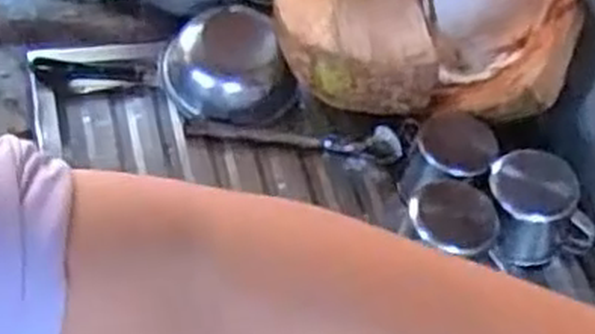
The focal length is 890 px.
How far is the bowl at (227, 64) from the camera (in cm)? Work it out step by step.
Endpoints: (160, 76), (292, 76)
Physical size ≈ 11.5 cm
Size in pixels = 292 - 160 = 132 px
Distance = focal length * physical size / size in pixels = 890 * 11.5 / 132 = 77.5 cm
